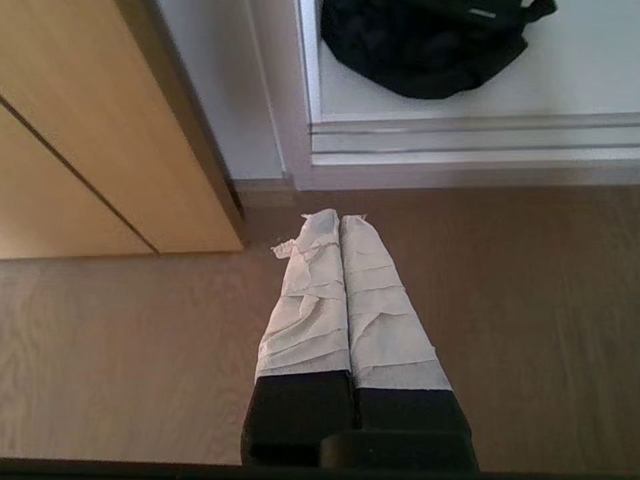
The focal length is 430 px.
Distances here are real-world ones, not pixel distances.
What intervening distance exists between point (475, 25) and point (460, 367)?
563 millimetres

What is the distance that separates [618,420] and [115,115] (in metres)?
0.76

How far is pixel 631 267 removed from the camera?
719 mm

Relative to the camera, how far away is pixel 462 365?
2.175 feet

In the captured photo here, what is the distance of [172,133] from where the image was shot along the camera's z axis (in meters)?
0.45

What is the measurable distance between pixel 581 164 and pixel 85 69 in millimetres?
748

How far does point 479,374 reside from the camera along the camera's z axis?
657 millimetres

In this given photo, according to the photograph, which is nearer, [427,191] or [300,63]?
[300,63]

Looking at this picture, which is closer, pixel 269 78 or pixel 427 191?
pixel 269 78

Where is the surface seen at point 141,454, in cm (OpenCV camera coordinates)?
(-26.6, 32.0, 61.9)

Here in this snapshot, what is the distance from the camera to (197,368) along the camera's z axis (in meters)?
0.67

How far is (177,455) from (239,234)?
34.5 cm

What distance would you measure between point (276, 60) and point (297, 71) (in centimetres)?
3.2

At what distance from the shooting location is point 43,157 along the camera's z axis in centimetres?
47.4

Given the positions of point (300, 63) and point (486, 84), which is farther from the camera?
point (486, 84)

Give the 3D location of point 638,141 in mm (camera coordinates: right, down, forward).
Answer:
(521, -161, 735)

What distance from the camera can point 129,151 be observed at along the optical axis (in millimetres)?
475

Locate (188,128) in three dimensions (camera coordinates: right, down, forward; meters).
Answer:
(-0.145, -0.123, 0.466)

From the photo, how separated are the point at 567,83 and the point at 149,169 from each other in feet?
2.37

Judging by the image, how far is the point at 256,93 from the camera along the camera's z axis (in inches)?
22.26

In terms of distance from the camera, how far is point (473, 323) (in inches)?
27.12
